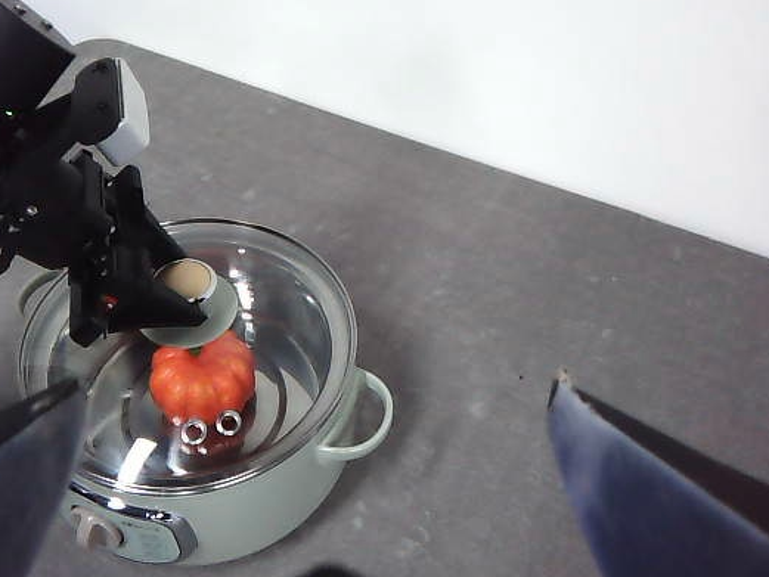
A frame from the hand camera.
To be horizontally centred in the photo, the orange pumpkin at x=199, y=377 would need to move right.
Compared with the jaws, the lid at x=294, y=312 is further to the left in the image.
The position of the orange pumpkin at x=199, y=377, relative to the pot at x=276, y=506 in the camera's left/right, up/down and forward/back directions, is 5.9 cm to the left, 8.2 cm up and 3.9 cm forward.
